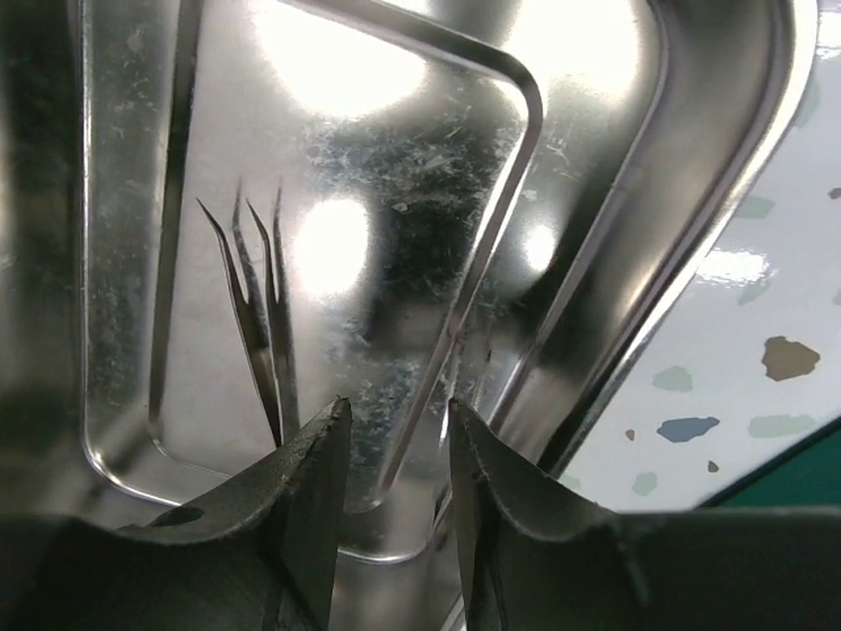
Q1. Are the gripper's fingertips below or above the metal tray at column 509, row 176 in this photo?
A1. below

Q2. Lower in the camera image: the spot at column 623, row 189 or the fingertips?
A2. the fingertips

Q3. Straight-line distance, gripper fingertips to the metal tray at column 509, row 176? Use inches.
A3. 2.8 inches

